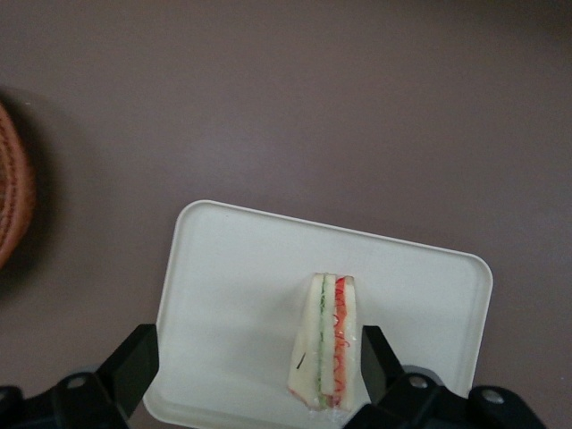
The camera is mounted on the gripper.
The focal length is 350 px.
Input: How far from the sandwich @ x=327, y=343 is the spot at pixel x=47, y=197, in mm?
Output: 369 mm
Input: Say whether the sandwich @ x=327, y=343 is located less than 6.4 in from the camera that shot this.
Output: no
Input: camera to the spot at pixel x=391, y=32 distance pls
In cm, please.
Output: 41.7 cm
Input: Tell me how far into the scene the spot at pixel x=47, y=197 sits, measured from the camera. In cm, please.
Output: 41.1 cm
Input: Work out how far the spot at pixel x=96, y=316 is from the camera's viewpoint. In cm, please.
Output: 41.2 cm
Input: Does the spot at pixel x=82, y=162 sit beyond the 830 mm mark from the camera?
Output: no
